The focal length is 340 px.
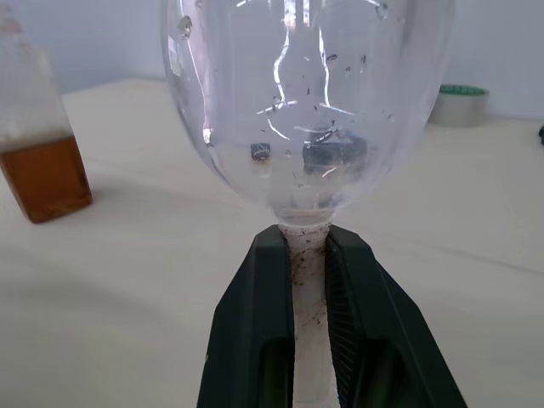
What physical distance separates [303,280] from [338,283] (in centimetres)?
1.6

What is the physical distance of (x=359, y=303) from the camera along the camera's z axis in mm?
64

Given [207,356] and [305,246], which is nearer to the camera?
[207,356]

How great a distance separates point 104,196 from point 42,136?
77 millimetres

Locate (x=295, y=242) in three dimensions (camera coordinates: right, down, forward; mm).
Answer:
(7, 10, 85)

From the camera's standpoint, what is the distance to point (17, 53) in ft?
0.769

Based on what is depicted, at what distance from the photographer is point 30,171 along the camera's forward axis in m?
0.263

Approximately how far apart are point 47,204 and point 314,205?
0.910 ft

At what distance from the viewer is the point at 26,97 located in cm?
24.6

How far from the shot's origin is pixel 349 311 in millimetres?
65

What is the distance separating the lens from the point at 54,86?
10.31 inches

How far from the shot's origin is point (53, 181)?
276mm

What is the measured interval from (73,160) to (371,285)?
29.0 centimetres

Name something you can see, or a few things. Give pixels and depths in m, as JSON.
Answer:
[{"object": "reddish-brown drink", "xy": [47, 175], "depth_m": 0.271}]

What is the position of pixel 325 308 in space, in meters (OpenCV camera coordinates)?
(0.015, 0.028, 0.091)

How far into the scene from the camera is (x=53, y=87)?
10.27 inches
